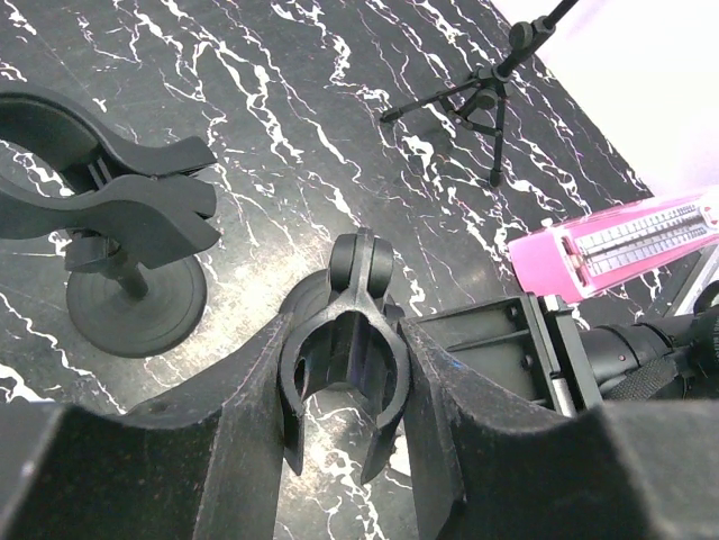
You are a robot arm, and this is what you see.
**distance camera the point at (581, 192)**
Its depth is about 57.7cm.

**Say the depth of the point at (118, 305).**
The depth is 35.9cm.

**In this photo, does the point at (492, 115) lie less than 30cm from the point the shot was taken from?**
no

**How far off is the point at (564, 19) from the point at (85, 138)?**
They're about 63.6cm apart.

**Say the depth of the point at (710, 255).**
Somewhere near 63.5cm.

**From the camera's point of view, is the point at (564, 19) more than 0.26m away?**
yes

